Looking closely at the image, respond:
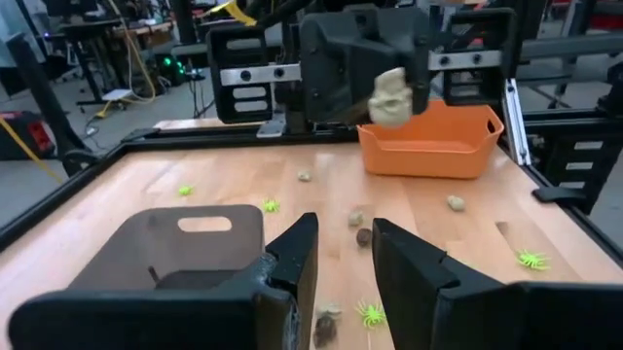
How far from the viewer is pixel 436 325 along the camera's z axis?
0.202ft

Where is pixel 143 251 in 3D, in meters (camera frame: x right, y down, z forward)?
(-0.176, 0.075, 0.323)

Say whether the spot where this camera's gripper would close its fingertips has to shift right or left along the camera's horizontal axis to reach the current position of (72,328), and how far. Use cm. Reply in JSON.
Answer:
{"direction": "left", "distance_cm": 3.8}

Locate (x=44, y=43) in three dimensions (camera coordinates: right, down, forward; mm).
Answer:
(-3401, -1707, 3938)

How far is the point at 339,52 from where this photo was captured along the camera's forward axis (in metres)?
0.159

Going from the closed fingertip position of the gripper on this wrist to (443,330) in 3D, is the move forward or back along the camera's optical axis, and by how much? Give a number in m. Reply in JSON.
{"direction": "back", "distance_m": 0.051}

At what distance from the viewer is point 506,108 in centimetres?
52.8

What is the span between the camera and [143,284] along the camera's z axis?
0.322 metres

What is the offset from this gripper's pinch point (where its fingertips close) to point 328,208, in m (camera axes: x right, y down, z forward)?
(0.010, 0.023, 0.330)

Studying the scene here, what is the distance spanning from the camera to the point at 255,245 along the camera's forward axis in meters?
0.327

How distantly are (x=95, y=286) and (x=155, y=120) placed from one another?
12.167 feet

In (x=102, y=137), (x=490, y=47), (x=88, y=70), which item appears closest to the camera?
(x=490, y=47)

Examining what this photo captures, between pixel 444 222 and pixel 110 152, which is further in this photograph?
pixel 110 152

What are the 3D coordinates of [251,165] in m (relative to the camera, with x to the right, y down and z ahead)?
(-0.113, -0.023, 0.571)

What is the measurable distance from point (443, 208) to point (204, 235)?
300mm

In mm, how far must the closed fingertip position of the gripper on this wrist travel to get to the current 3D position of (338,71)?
106

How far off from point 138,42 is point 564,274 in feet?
16.408

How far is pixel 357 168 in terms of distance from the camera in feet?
1.735

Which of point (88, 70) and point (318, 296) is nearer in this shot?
point (318, 296)

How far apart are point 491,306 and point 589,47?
3.446 meters

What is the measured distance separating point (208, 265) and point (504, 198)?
1.277 feet

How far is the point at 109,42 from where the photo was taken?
4087 millimetres

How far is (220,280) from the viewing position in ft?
1.107

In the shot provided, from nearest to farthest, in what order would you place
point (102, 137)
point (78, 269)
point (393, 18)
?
point (393, 18), point (78, 269), point (102, 137)

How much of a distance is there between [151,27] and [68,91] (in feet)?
5.069

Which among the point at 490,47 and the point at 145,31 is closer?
the point at 490,47

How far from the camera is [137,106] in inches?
160.24
